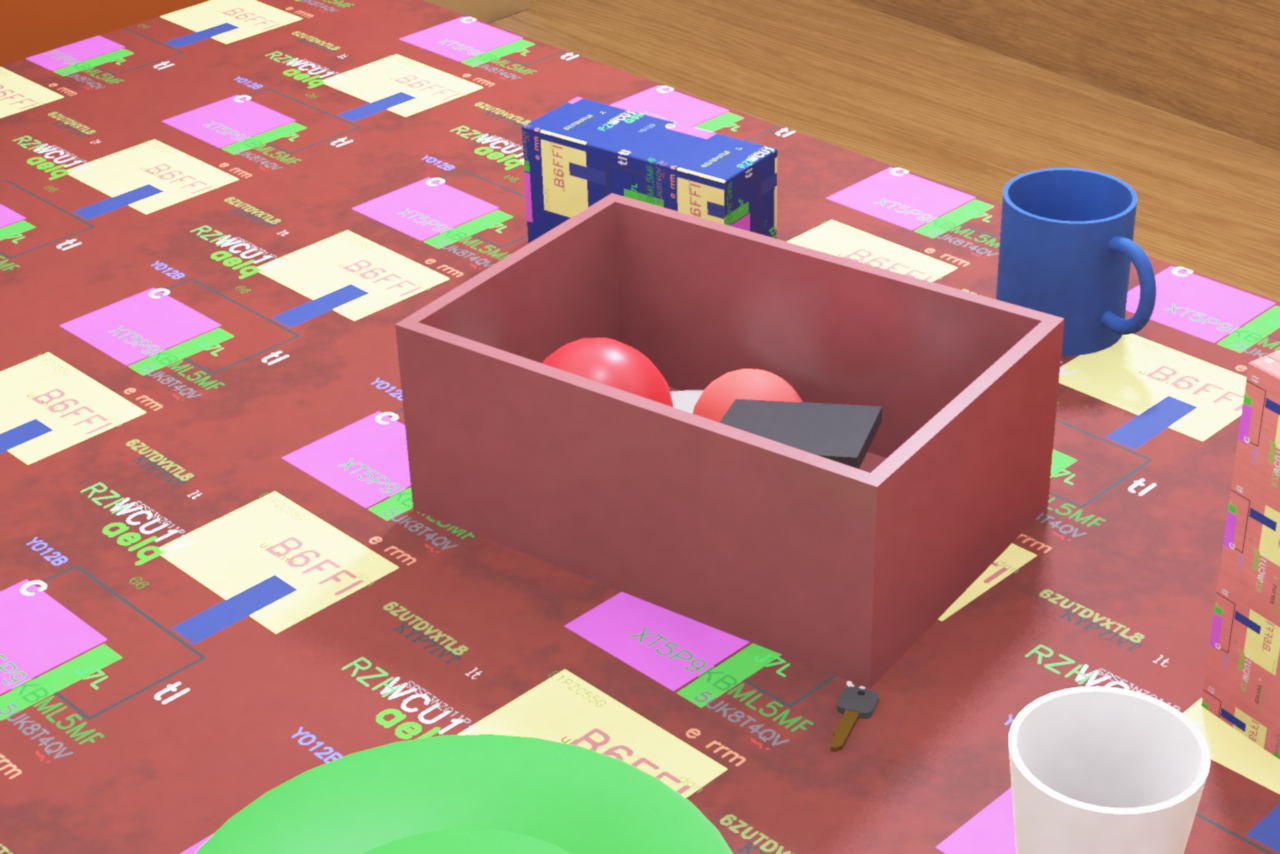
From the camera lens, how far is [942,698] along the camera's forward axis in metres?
1.061

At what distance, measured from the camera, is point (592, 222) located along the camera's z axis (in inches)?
50.13

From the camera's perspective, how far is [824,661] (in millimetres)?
1079

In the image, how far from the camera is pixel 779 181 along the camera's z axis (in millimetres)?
1594

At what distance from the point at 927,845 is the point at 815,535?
6.38 inches

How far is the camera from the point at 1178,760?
88.4 cm

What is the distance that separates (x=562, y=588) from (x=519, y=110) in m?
0.672

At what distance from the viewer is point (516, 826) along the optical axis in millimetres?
980

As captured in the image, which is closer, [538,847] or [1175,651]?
[538,847]

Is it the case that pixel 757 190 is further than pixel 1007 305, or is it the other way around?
pixel 757 190

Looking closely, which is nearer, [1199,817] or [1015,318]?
[1199,817]

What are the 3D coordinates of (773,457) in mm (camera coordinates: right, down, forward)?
(65, 15, 1038)

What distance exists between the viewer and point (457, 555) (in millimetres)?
1180

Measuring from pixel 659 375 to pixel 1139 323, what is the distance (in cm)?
33.4

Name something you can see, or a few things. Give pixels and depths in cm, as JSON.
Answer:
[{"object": "key", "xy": [852, 710], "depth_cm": 104.8}]

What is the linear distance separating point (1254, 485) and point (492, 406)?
1.308ft

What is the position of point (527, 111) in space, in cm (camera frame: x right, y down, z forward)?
(-9.1, -25.4, 172.3)

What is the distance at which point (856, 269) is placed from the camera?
3.944ft
